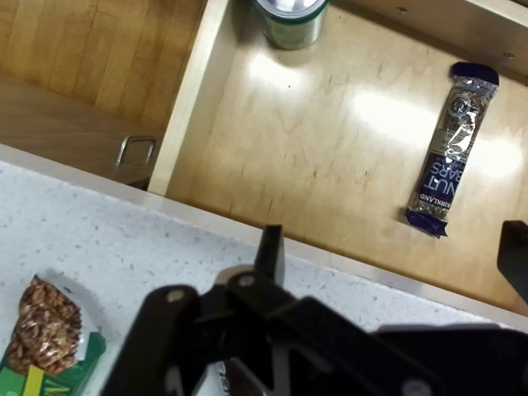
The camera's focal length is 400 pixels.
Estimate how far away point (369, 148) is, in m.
0.378
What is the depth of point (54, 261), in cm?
21.8
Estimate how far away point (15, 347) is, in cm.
20.2
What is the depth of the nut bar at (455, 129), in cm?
36.6
